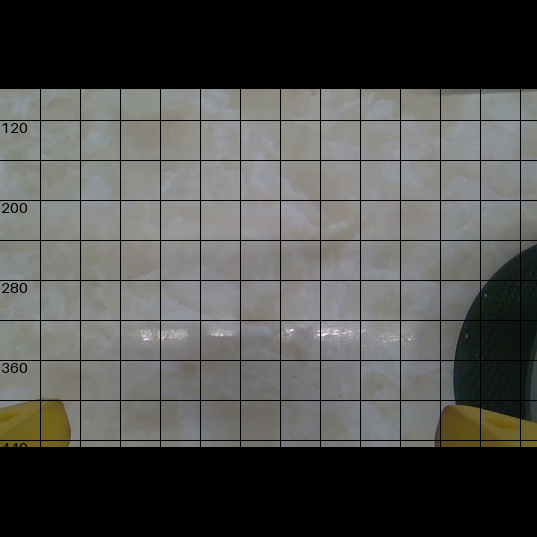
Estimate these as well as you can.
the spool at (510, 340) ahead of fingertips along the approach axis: 11.8 cm
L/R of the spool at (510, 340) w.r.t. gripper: right
